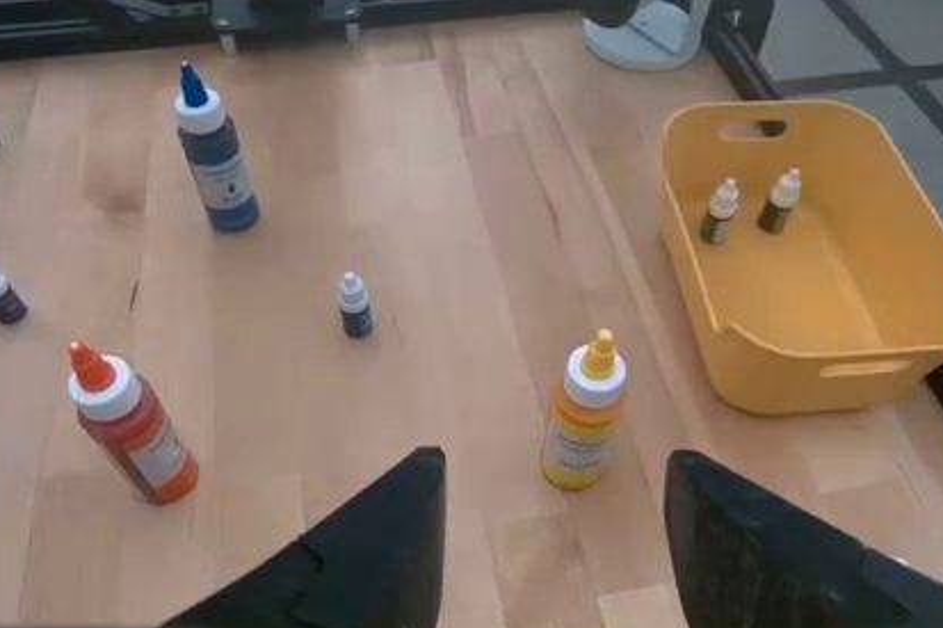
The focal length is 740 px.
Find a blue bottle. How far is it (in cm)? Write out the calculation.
Position in the image: (204, 124)
Endpoints: (183, 62), (239, 229)
Size in the image = √((239 - 183)² + (229 - 62)²) = 176 px
True size ≈ 11.1 cm
Distance = focal length · true size / size in the image = 740 · 11.1 / 176 = 46.7 cm
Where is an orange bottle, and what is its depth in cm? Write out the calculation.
Position in the image: (117, 405)
Endpoints: (100, 444), (155, 395)
Size in the image = √((155 - 100)² + (444 - 395)²) = 74 px
True size ≈ 3.2 cm
Distance = focal length · true size / size in the image = 740 · 3.2 / 74 = 32.0 cm
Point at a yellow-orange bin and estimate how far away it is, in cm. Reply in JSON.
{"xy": [839, 304], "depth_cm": 48.5}
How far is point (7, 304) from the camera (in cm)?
45.0
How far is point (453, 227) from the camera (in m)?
0.52
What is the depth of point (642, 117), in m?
0.60
